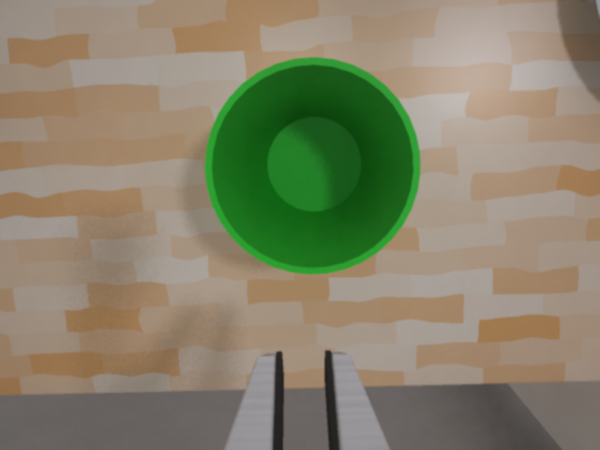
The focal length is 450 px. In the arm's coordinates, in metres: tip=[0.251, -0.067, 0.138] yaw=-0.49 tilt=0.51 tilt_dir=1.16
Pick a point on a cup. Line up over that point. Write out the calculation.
Cup: pixel (312, 165)
Spot straight below the gripper: (311, 251)
Offset right in the picture ≈ 0.001 m
Offset up in the picture ≈ 0.055 m
Picture right, in the arm's axes = (cos(yaw), sin(yaw)) = (cos(-0.49), sin(-0.49)) = (0.882, -0.471)
Picture up, in the arm's axes = (-sin(yaw), cos(yaw)) = (0.471, 0.882)
Move = offset right × picture right + offset up × picture up = 0.001 × (0.882, -0.471) + 0.055 × (0.471, 0.882) = (0.027, 0.048) m
Target = tip + move = (0.251, -0.067) + (0.027, 0.048) = (0.278, -0.019) m
Distance to move = √(0.027² + 0.048²) = 0.055 m
Already lined up (within 0.02 m)? 0.055 ≥ 0.02, so no
